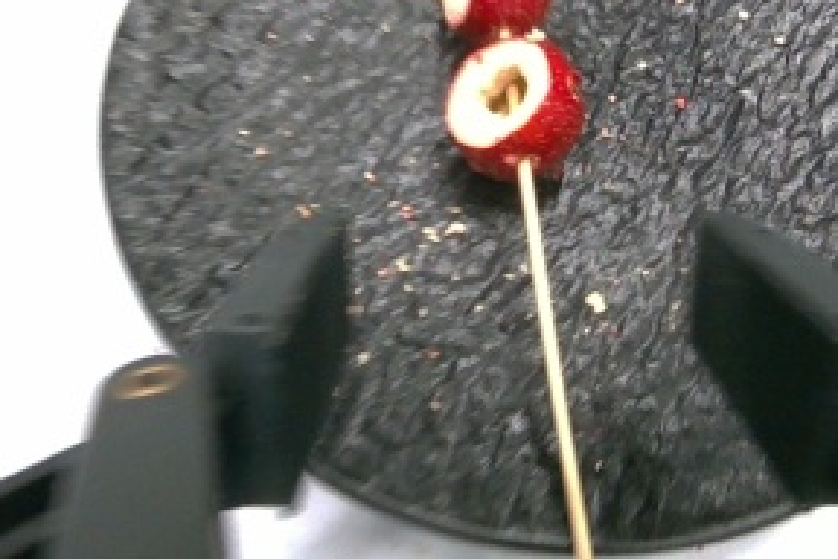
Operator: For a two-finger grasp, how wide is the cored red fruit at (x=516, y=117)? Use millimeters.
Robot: About 31 mm across.
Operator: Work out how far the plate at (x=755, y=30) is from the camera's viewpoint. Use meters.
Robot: I'd say 0.171 m.
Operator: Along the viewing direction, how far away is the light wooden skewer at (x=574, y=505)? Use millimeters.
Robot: About 109 mm.
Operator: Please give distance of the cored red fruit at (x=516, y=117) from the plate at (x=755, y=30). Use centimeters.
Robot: Looks like 8.2 cm.
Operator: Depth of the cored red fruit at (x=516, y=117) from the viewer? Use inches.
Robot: I'd say 5.3 in.
